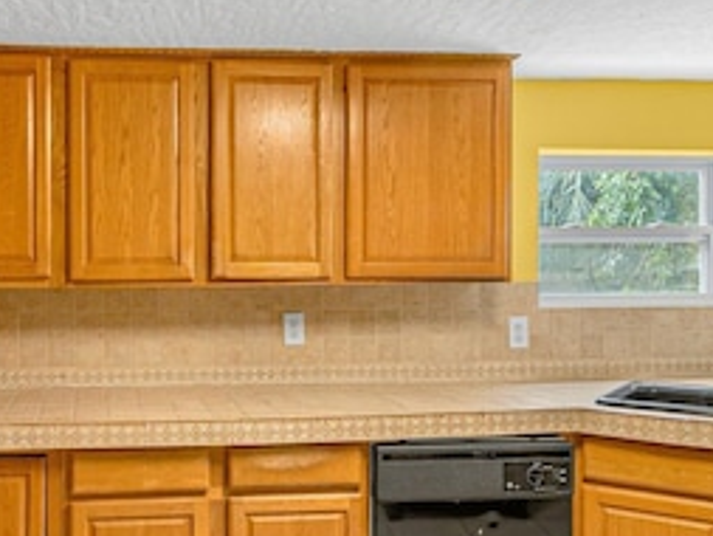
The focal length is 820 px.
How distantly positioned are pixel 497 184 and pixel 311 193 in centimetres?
65

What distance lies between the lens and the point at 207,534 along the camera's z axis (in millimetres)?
2358

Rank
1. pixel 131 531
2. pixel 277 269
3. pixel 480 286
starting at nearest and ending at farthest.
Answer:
pixel 131 531 < pixel 277 269 < pixel 480 286

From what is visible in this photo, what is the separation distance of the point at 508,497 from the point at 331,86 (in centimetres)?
145

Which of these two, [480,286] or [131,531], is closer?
[131,531]

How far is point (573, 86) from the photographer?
345 cm

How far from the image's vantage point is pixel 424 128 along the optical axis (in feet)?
9.74

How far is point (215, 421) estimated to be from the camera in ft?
7.72

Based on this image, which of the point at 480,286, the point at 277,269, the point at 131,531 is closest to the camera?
the point at 131,531

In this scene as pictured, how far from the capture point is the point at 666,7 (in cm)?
260

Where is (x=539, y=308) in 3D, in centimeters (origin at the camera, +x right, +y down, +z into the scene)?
(67, 16, 337)

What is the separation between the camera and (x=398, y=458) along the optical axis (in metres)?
2.50

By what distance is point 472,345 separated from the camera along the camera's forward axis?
328 centimetres

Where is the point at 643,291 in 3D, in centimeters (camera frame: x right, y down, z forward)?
(110, 10, 358)

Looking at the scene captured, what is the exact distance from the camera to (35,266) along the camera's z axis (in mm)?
2564

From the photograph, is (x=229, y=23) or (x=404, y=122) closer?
(x=229, y=23)

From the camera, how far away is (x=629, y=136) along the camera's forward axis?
3.50m

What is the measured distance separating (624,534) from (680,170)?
64.2 inches

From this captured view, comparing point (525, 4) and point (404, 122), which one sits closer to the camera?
point (525, 4)

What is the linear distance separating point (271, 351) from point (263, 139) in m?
0.79

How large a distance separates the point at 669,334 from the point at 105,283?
7.14ft

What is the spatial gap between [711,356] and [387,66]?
1713 millimetres

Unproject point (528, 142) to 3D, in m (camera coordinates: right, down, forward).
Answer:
(0.63, -0.48, 3.39)
